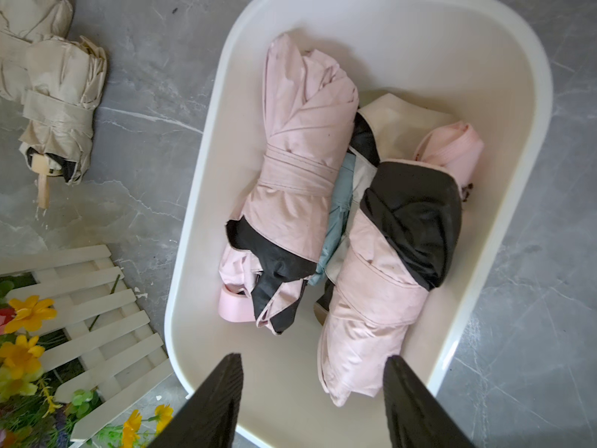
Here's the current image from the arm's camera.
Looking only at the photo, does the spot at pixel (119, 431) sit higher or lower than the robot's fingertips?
lower
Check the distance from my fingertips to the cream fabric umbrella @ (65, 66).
0.432 m
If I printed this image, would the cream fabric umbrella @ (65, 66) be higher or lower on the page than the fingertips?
higher
